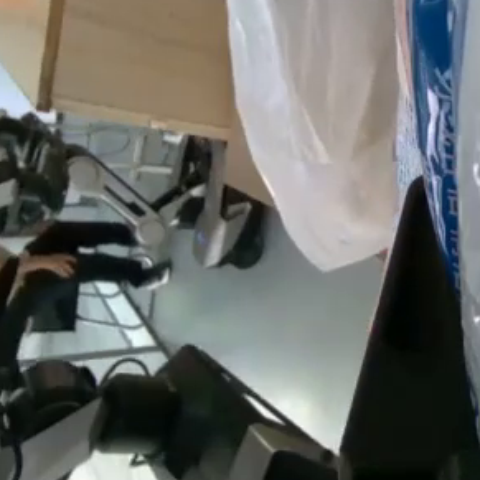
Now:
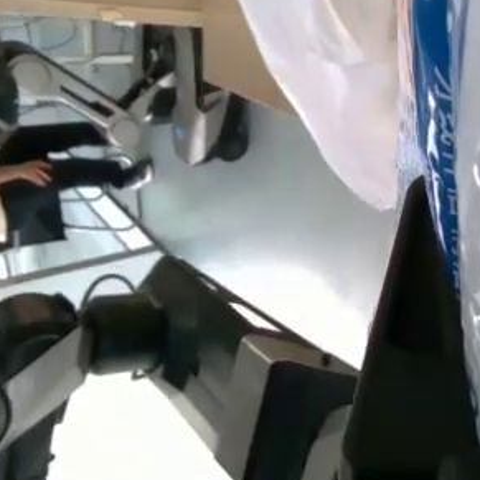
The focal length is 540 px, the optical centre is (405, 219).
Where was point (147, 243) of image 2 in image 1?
[151, 343]
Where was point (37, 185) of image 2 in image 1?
[60, 276]
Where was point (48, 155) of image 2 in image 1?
[78, 249]
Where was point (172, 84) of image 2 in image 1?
[202, 194]
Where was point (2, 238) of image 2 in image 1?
hidden
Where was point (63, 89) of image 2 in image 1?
[106, 189]
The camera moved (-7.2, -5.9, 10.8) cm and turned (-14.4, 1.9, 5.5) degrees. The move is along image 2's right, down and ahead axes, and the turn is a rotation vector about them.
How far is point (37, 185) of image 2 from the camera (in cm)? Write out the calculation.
Same point in image 1: (60, 276)
Lens distortion: too large to triangulate
Depth ≈ 247.0 cm
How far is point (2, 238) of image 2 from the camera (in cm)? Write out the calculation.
Same point in image 1: hidden, so can't triangulate
Depth ≈ 251.0 cm
